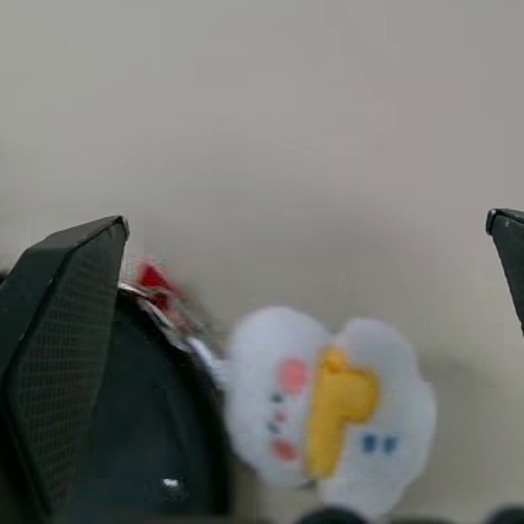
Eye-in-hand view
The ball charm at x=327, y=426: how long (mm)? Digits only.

63

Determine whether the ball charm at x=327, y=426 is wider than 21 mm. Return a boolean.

True

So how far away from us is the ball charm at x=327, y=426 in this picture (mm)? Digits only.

155

